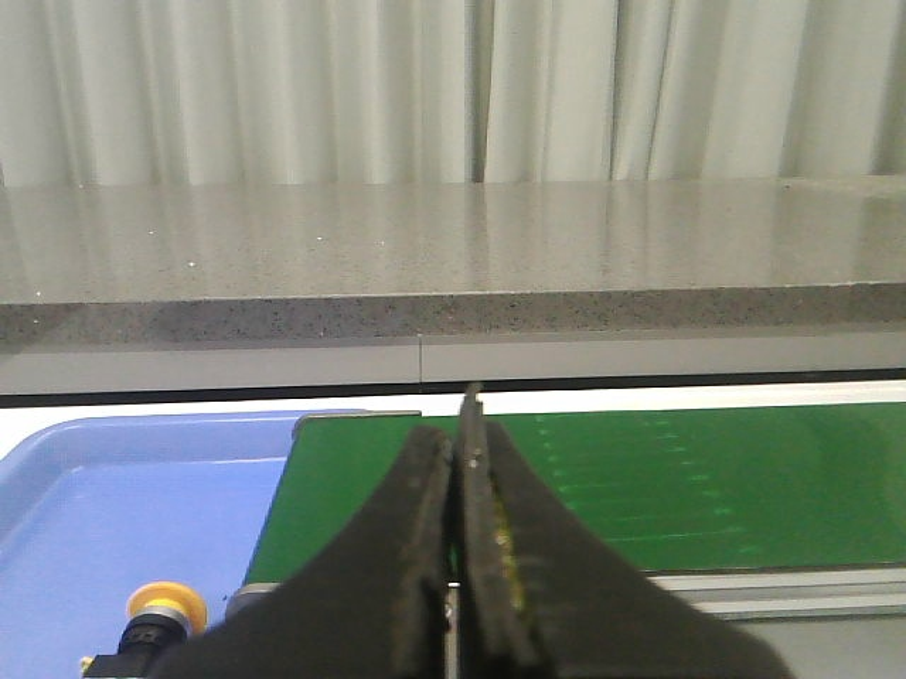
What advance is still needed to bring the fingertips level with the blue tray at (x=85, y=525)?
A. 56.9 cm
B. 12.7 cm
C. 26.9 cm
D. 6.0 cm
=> C
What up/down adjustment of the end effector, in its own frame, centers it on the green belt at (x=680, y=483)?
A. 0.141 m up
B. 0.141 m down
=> B
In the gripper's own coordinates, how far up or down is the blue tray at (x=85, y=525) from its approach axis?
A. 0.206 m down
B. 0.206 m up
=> A
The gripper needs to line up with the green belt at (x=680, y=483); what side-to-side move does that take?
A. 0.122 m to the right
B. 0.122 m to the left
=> A
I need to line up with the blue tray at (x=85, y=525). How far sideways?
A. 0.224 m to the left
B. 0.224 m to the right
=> A
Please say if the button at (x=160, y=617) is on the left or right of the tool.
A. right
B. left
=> B
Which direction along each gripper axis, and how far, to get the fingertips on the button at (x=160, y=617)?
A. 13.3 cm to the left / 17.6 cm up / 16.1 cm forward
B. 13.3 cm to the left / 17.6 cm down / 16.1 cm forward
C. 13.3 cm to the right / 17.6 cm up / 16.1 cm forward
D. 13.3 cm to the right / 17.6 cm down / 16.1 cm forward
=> B
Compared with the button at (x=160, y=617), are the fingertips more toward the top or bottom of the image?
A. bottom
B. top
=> B
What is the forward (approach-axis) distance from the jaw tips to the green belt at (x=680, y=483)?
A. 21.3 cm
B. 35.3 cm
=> A
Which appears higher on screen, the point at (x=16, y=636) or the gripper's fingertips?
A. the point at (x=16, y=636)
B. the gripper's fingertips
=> B
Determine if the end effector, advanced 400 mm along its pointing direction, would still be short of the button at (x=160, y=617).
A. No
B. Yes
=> A
